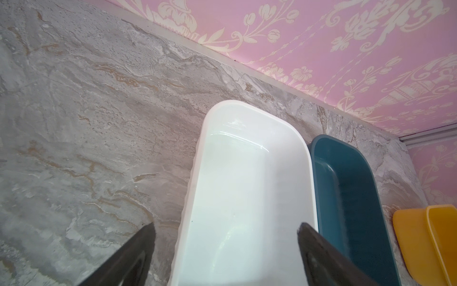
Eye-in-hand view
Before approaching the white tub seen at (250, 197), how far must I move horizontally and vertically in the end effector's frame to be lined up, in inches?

1.5 inches to the right, then 3.5 inches down.

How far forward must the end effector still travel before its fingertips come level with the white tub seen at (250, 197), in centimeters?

11.6 centimeters.

